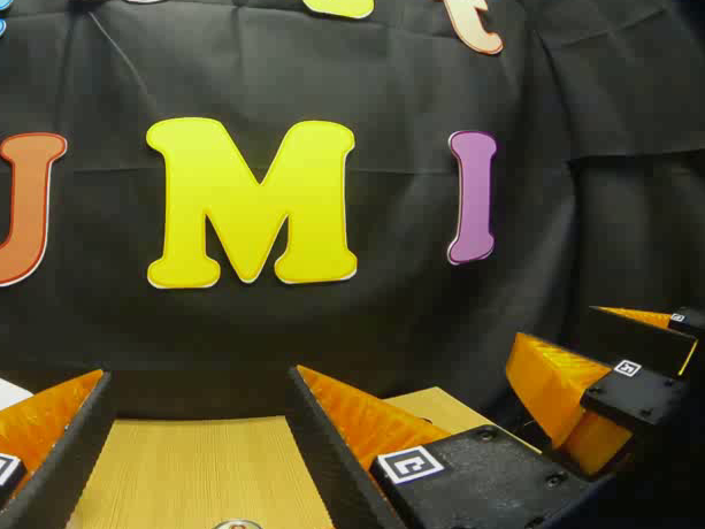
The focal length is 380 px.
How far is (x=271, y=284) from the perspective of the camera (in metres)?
0.576

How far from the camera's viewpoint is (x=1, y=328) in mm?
391

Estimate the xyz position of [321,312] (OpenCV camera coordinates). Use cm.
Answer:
(-4.9, 9.1, 61.8)

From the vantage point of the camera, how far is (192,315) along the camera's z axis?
0.531m

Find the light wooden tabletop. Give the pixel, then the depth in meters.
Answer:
(166, 477), 0.435 meters

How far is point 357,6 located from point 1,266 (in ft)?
2.928

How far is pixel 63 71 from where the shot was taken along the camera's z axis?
0.392 metres

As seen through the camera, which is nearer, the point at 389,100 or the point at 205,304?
the point at 205,304

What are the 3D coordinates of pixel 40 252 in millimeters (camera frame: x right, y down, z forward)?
(-468, -9, 413)

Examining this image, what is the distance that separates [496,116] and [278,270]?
586 millimetres

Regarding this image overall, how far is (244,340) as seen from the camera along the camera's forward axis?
22.56 inches

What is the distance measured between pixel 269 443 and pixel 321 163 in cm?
55.5

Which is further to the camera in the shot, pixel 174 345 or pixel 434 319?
pixel 434 319

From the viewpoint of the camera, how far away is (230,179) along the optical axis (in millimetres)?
524

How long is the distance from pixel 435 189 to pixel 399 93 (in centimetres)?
21.4

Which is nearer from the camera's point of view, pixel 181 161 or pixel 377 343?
pixel 181 161

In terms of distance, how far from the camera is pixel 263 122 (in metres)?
0.543

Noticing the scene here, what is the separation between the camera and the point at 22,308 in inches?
16.04
